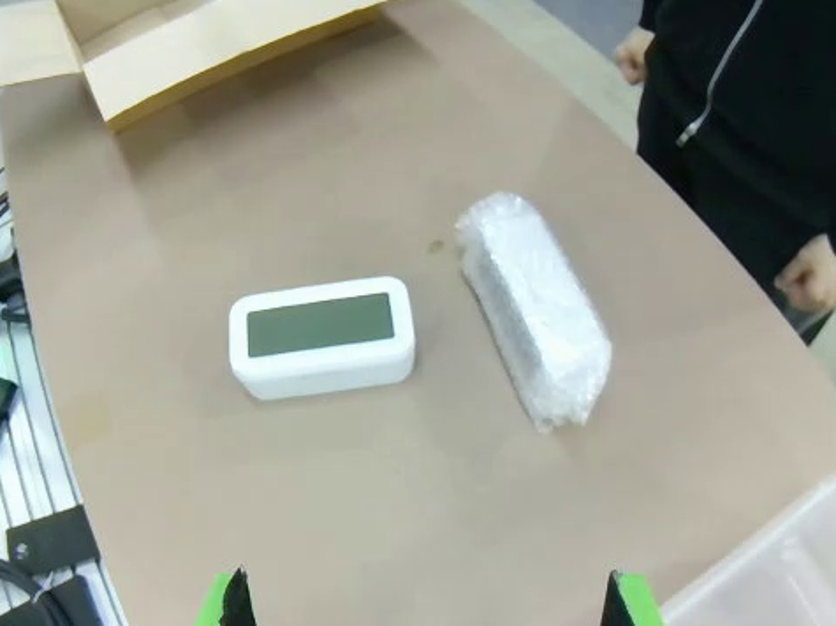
Is the bare clock at (324, 338) narrower than 32 mm or not?
(a) No
(b) Yes
(a)

To place the bare clock at (324, 338) at the wrapped clock at (532, 312), which direction across the image would it travel, left or right?
(a) right
(b) left
(a)

